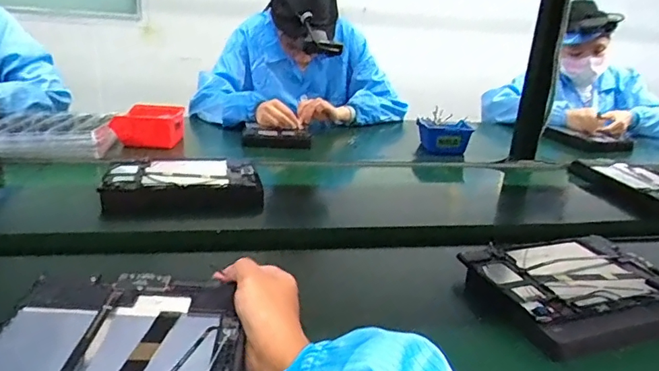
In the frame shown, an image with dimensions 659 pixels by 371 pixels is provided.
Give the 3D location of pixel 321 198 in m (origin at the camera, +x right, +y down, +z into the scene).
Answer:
(-0.021, 0.032, 1.204)

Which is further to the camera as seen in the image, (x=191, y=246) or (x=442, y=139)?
(x=442, y=139)

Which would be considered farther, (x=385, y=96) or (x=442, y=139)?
(x=385, y=96)

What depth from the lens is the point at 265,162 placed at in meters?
1.132

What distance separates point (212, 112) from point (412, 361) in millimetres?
1009

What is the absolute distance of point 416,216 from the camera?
1203 millimetres

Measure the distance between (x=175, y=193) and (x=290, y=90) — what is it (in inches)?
25.07

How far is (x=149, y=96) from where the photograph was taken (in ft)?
6.885

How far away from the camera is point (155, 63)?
6.661 ft

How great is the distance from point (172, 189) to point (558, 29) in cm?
74.5

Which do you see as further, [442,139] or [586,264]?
[442,139]

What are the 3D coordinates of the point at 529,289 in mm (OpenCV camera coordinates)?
(230, 120, 564)

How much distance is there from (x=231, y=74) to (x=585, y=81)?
3.476ft

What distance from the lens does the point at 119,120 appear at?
96.1 cm

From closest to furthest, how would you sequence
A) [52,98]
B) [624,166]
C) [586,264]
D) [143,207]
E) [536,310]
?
[536,310], [586,264], [143,207], [624,166], [52,98]

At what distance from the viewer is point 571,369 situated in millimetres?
477

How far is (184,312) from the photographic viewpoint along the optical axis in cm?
34.2

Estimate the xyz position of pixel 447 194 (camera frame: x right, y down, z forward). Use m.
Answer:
(0.276, 0.021, 1.144)

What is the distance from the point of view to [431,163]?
44.38 inches

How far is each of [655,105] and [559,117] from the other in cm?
55.2

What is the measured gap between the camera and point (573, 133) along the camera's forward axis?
1324 mm

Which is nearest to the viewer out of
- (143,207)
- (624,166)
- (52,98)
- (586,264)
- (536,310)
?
(536,310)

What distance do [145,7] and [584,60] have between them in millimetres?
1570
